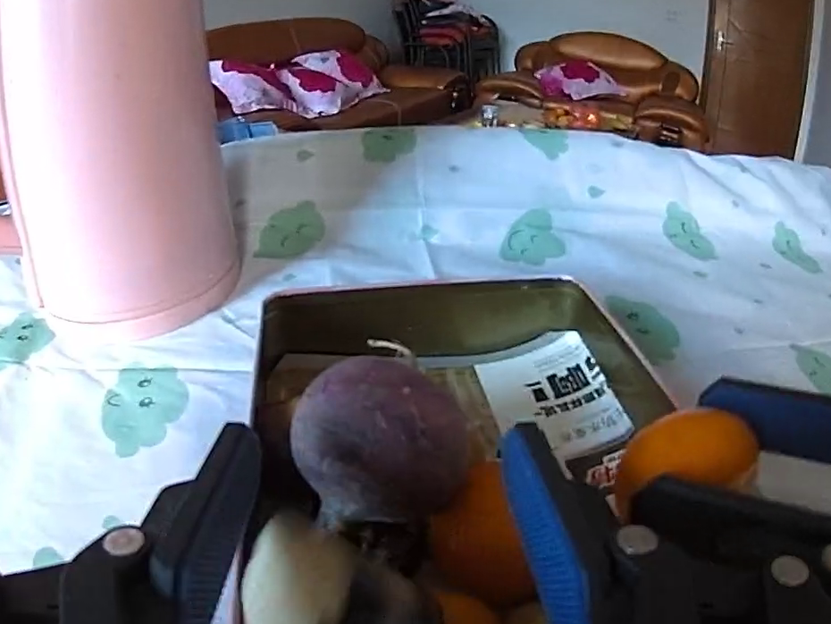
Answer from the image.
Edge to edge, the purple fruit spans 51 millimeters.
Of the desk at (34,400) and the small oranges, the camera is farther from the desk.
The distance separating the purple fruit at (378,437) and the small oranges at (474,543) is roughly 44 millimeters.
